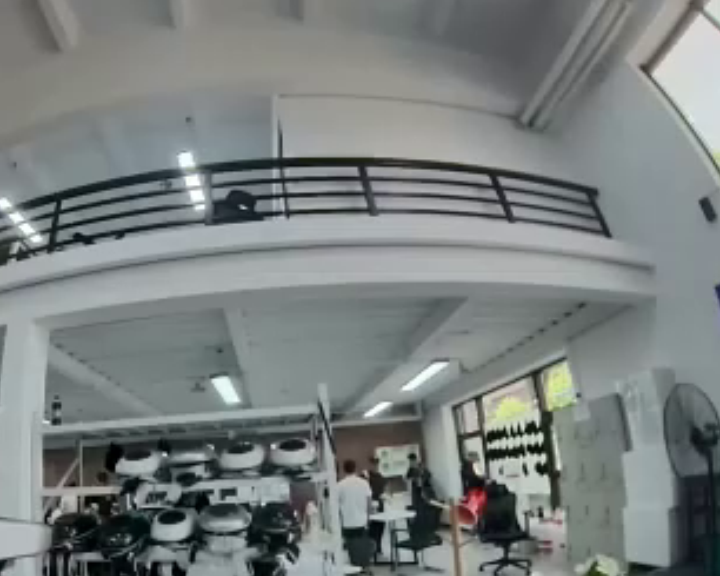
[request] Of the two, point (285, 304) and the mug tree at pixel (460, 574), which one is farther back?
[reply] point (285, 304)
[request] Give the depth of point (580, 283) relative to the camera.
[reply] approx. 3.00 m
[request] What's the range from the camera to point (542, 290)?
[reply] approx. 2.97 m
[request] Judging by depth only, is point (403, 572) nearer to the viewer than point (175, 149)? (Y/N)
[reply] Y
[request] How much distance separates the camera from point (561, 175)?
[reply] approx. 4.24 m
